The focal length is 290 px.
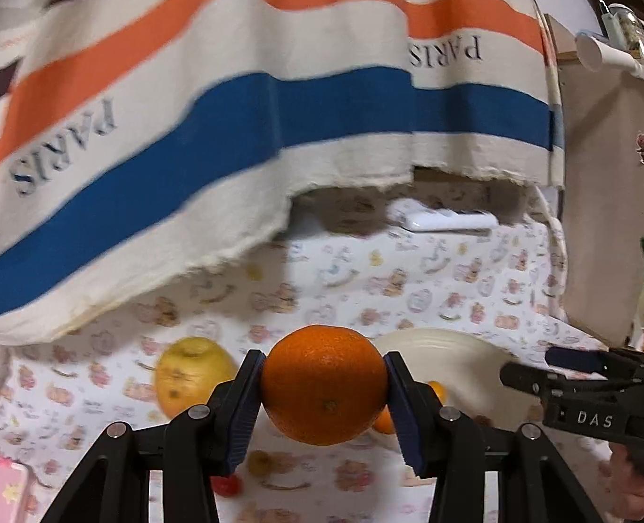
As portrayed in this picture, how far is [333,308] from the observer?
32.8 centimetres

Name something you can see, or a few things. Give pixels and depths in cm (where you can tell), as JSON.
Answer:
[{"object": "beige panel", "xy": [610, 202]}, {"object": "striped cloth", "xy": [238, 108], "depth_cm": 16.0}]

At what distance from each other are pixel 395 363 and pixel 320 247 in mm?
210

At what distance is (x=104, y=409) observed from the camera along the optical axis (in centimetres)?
22.9

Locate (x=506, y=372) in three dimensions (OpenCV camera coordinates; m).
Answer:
(0.130, 0.076, 0.162)

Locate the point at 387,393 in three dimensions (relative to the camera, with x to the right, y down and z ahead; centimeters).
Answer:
(2.4, 4.9, 9.7)

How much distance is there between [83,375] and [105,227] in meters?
0.208

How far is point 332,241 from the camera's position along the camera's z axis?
307 millimetres

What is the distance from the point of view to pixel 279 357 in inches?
3.81

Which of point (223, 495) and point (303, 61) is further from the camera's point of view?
point (303, 61)

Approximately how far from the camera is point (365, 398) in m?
0.090

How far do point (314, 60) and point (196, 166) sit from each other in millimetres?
149

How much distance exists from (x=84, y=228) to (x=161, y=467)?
0.218 meters

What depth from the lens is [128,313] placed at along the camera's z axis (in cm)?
26.1

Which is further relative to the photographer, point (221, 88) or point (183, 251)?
point (183, 251)

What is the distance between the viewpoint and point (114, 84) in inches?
6.46

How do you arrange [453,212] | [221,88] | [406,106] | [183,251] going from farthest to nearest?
[453,212] → [406,106] → [183,251] → [221,88]

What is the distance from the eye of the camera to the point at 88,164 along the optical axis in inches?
6.90
